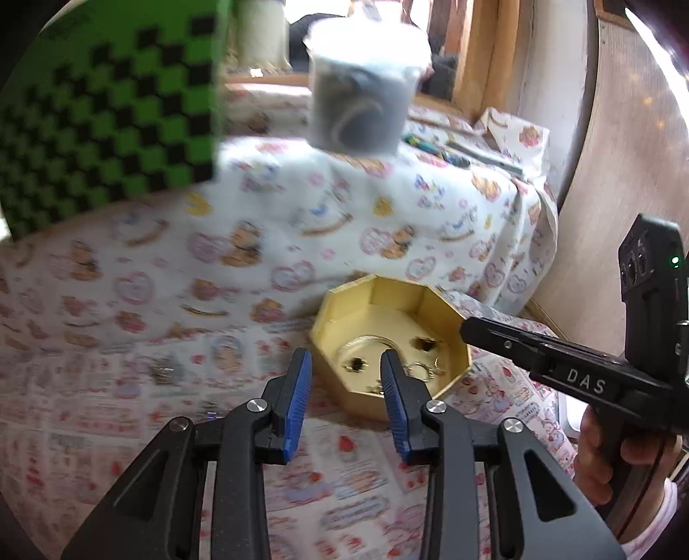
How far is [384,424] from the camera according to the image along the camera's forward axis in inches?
6.86

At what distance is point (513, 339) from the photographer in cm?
13.1

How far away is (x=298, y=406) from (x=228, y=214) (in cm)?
12.7

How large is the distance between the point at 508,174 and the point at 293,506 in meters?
0.36

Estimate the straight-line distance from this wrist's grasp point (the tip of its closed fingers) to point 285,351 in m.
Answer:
0.10

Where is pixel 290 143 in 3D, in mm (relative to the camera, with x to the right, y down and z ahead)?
(-41, -110, 178)

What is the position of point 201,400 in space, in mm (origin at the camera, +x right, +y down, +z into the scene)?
(-108, 86, 167)

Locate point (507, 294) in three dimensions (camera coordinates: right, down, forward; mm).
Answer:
(266, 10, 371)

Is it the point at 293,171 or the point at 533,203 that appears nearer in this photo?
the point at 293,171

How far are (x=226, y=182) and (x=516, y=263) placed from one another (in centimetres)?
38.3

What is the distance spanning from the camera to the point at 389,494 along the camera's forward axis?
133mm

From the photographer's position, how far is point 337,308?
23.5cm

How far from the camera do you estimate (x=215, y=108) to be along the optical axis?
0.308 feet

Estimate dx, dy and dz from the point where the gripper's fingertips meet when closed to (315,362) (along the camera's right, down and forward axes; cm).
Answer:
(-2.1, 2.3, 6.6)

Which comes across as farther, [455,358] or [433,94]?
[433,94]

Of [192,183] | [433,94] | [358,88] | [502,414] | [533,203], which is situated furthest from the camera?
[433,94]

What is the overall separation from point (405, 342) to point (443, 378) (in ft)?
0.16

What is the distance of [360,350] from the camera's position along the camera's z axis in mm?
221

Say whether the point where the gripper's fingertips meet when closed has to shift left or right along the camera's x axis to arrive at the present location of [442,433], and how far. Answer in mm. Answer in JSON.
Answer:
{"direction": "right", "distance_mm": 28}

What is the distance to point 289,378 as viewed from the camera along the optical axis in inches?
3.80

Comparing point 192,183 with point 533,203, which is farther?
point 533,203

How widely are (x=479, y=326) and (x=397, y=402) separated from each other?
106 mm

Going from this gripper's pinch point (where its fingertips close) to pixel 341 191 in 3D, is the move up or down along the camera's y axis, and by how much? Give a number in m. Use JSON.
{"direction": "up", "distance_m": 0.101}

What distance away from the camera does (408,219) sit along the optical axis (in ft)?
0.68

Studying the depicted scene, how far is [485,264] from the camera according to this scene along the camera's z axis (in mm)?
302

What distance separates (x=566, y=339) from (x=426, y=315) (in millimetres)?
253

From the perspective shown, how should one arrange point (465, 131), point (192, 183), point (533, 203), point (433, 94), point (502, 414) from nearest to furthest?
point (192, 183) → point (502, 414) → point (533, 203) → point (465, 131) → point (433, 94)
